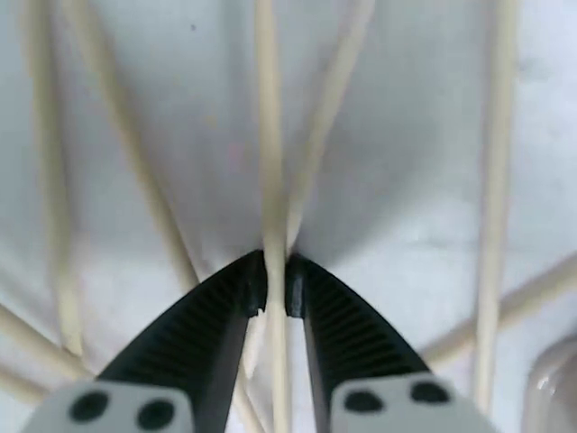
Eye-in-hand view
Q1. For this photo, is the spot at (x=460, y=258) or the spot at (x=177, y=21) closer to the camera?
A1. The spot at (x=177, y=21)

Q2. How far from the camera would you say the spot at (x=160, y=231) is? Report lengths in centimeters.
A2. Roughly 11.7 cm

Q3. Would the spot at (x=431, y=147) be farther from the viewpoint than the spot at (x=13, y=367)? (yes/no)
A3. No

